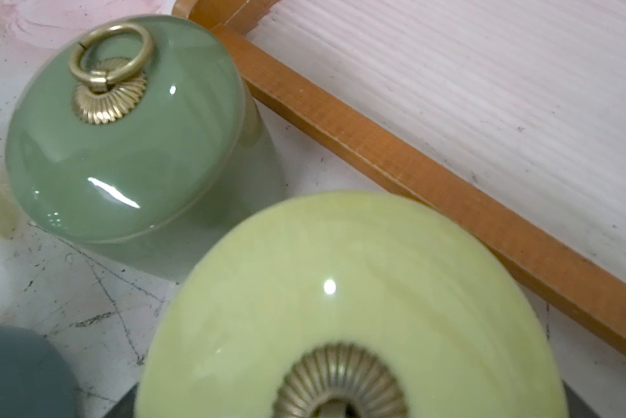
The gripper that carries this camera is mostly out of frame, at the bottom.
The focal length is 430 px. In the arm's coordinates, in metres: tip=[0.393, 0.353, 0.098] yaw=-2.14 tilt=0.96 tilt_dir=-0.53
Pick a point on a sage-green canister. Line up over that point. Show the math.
Sage-green canister: pixel (138, 149)
Spot straight below the gripper: (342, 401)
Gap right in the image ≈ -0.056 m
Gap up in the image ≈ 0.057 m
Image right, in the arm's axes = (cos(yaw), sin(yaw)) = (cos(-2.14), sin(-2.14)) = (-0.539, -0.842)
Image up, in the arm's axes = (-sin(yaw), cos(yaw)) = (0.842, -0.539)
Move = gap right · image right + gap up · image up = -0.056 · (-0.539, -0.842) + 0.057 · (0.842, -0.539) = (0.078, 0.016) m
Target = tip + move = (0.393, 0.353) + (0.078, 0.016) = (0.471, 0.369) m
Length of the move = √(0.078² + 0.016²) = 0.080 m
Lined up to begin with (within 0.02 m)? 0.080 ≥ 0.02, so no
